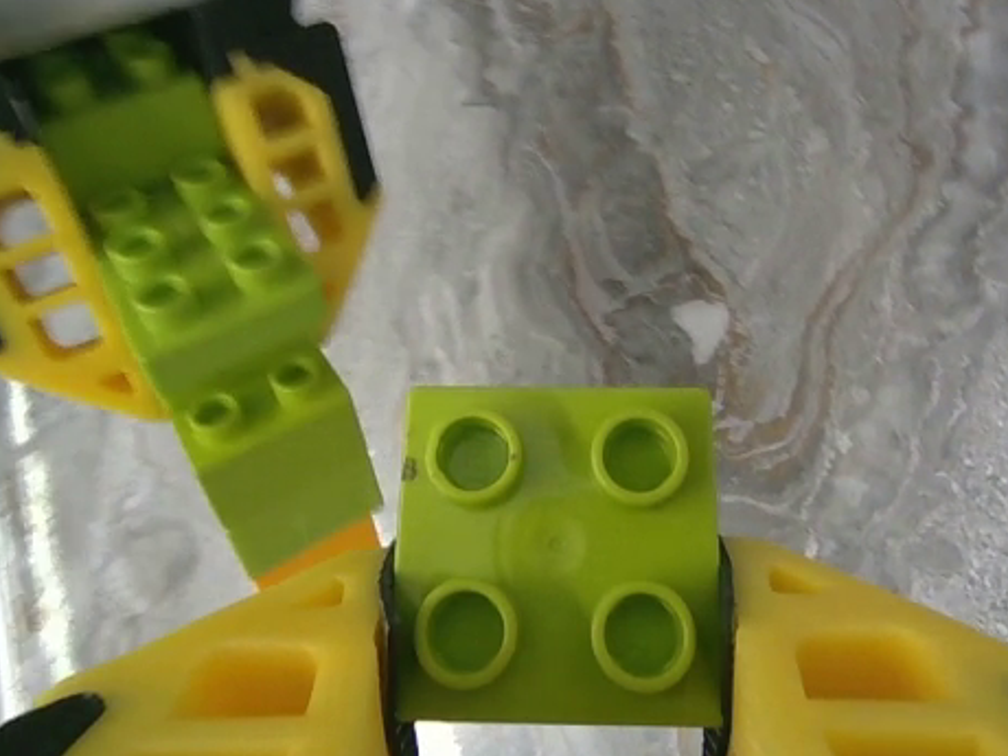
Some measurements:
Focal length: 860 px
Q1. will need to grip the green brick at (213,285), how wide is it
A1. about 3.2 cm

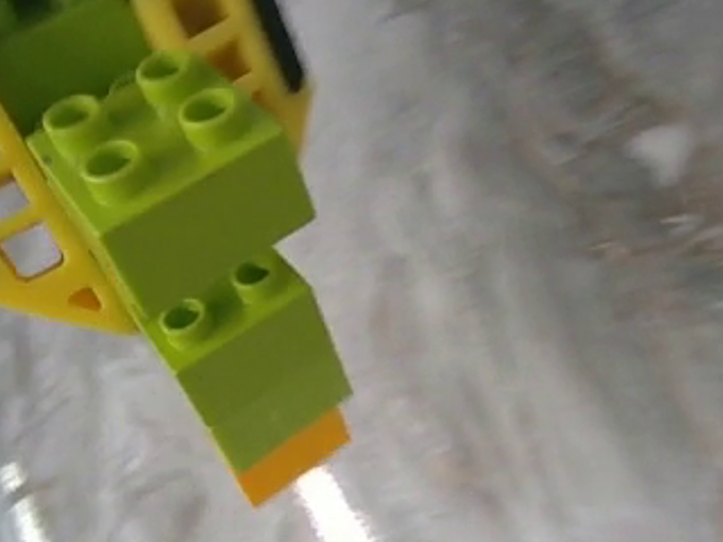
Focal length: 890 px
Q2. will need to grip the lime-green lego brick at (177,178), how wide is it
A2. about 3.2 cm

